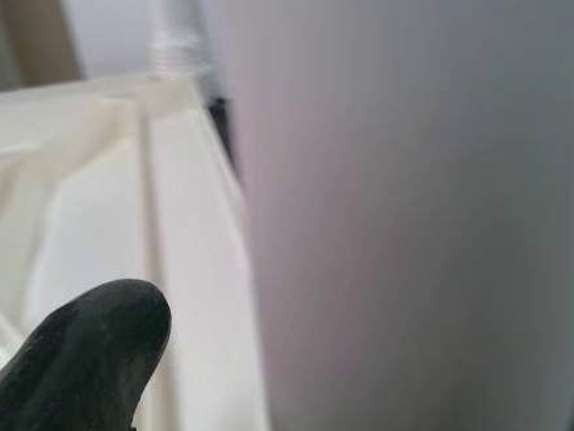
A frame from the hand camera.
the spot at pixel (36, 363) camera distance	6.4 cm
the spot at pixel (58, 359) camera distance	6.4 cm
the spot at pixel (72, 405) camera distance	6.0 cm
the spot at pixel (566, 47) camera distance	3.8 cm
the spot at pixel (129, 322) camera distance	7.9 cm
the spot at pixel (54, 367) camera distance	6.3 cm
